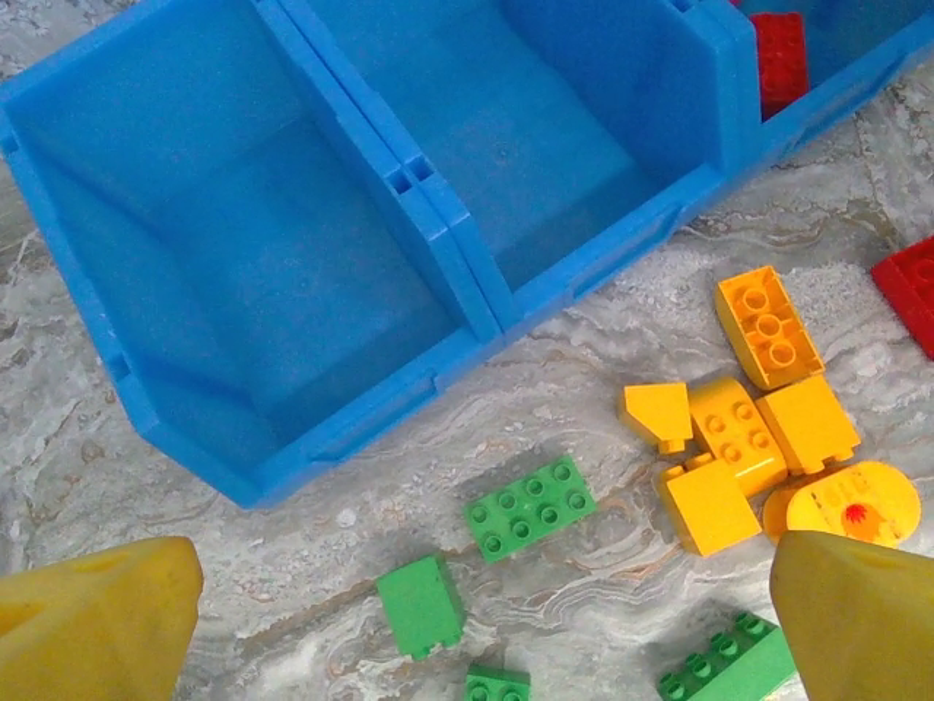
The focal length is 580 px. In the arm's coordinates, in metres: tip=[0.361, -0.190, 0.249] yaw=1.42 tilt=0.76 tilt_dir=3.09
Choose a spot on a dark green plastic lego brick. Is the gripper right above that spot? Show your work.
Dark green plastic lego brick: at (533, 507)
Going straight down, the gripper lands at: (521, 546)
Offset right in the image ~ 0.007 m
Offset up in the image ~ 0.019 m
Image right, in the arm's axes = (cos(yaw), sin(yaw)) = (cos(1.42), sin(1.42)) = (0.150, 0.989)
Image up, in the arm's axes = (-sin(yaw), cos(yaw)) = (-0.989, 0.150)
Move = offset right * image right + offset up * image up = 0.007 * (0.150, 0.989) + 0.019 * (-0.989, 0.150) = (-0.018, 0.010) m
Target = tip + move = (0.361, -0.190) + (-0.018, 0.010) = (0.343, -0.180) m
Distance to move = sqrt((-0.018)**2 + 0.010**2) = 0.021 m
Lined up (within 0.02 m)? 0.021 >= 0.02, so no
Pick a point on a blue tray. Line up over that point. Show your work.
Blue tray: at (307, 205)
Going straight down, the gripper lands at: (521, 546)
Offset right in the image ~ -0.135 m
Offset up in the image ~ 0.208 m
Image right, in the arm's axes = (cos(yaw), sin(yaw)) = (cos(1.42), sin(1.42)) = (0.150, 0.989)
Image up, in the arm's axes = (-sin(yaw), cos(yaw)) = (-0.989, 0.150)
Move = offset right * image right + offset up * image up = -0.135 * (0.150, 0.989) + 0.208 * (-0.989, 0.150) = (-0.226, -0.102) m
Target = tip + move = (0.361, -0.190) + (-0.226, -0.102) = (0.135, -0.292) m
Distance to move = sqrt((-0.226)**2 + (-0.102)**2) = 0.248 m
Lined up to begin with (within 0.02 m)? 0.248 >= 0.02, so no
